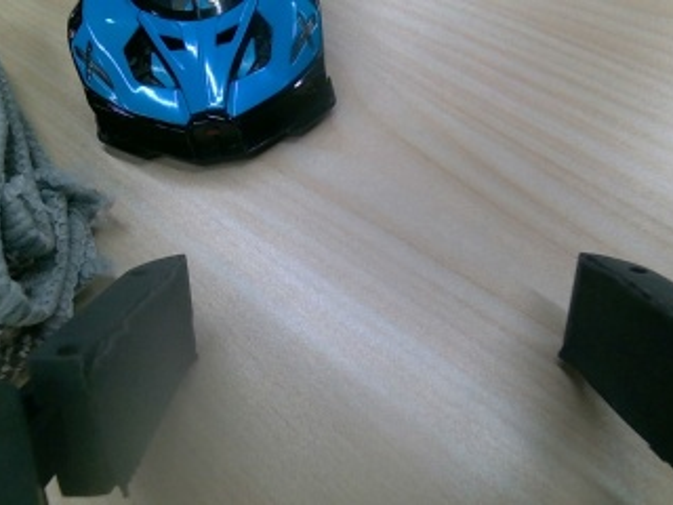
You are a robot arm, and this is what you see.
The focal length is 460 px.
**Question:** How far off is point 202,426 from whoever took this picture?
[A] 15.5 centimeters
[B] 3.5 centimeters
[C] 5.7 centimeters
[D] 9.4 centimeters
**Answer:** D

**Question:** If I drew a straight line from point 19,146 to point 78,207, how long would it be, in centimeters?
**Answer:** 1.8 centimeters

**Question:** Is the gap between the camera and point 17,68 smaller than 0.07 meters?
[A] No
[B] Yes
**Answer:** A

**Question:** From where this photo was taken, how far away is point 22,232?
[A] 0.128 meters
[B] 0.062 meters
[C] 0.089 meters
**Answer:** C

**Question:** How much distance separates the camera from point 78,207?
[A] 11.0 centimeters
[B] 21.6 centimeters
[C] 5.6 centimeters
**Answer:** A

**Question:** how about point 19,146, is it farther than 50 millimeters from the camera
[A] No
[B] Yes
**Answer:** B

